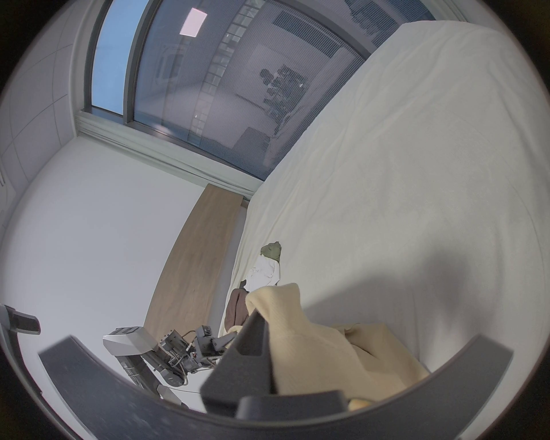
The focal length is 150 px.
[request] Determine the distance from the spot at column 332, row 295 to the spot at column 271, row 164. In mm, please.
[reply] 1326 millimeters
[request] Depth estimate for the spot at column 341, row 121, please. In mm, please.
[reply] 513 millimeters
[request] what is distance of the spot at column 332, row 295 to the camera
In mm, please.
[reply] 291 millimeters
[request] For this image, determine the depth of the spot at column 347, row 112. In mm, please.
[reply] 496 millimeters
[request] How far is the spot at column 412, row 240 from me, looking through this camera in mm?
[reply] 187 millimeters
